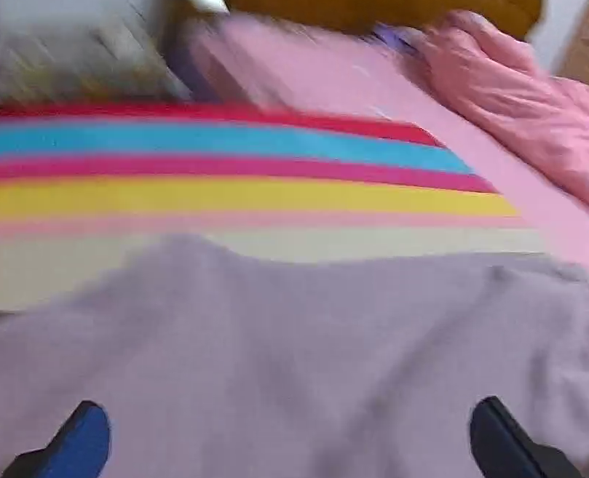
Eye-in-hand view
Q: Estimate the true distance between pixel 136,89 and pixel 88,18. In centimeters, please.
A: 49.4 centimeters
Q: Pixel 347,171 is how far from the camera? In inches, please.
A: 17.4 inches
